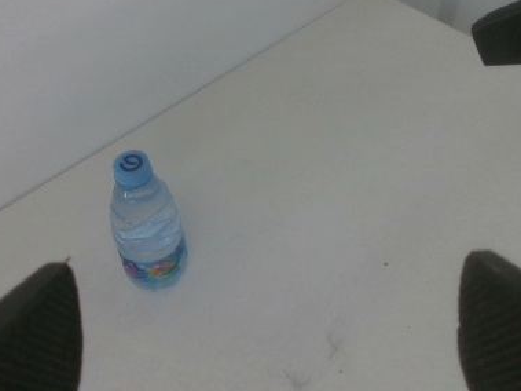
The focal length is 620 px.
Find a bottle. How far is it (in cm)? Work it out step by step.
Pixel: (145, 216)
Endpoints: (111, 228), (178, 211)
Size in pixels = √((178 - 111)² + (228 - 211)²) = 69 px
Physical size ≈ 6.2 cm
Depth = focal length × physical size / size in pixels = 620 × 6.2 / 69 = 55.7 cm
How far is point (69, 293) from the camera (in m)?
0.11
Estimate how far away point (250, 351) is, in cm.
58.5
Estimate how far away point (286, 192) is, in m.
0.72
